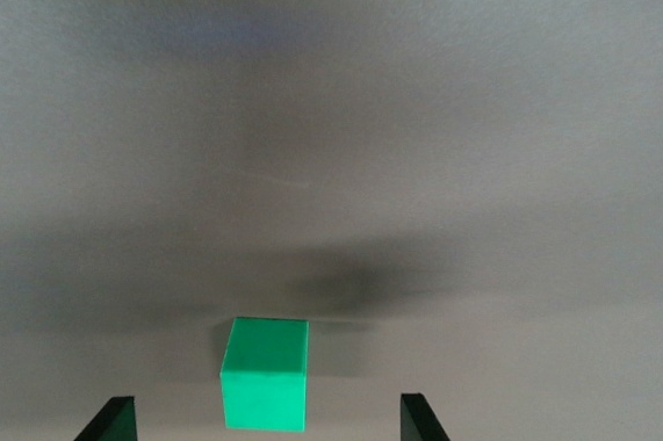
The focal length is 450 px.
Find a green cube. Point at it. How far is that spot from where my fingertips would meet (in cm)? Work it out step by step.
Where the fingertips would meet: at (269, 403), depth ≈ 16.4 cm
Green cube: at (264, 370), depth ≈ 18.7 cm
Ahead = object depth − fingertip depth = 18.7 − 16.4 = 2.3 cm
Right of the fingertips ≈ -0.4 cm
Down from the fingertips ≈ -0.5 cm
Total distance = √(ahead² + right² + down²) = √(2.3² + (-0.4)² + (-0.5)²) = 2.4 cm
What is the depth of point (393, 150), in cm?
16.8
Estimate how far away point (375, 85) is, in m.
0.156
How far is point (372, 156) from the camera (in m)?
0.169
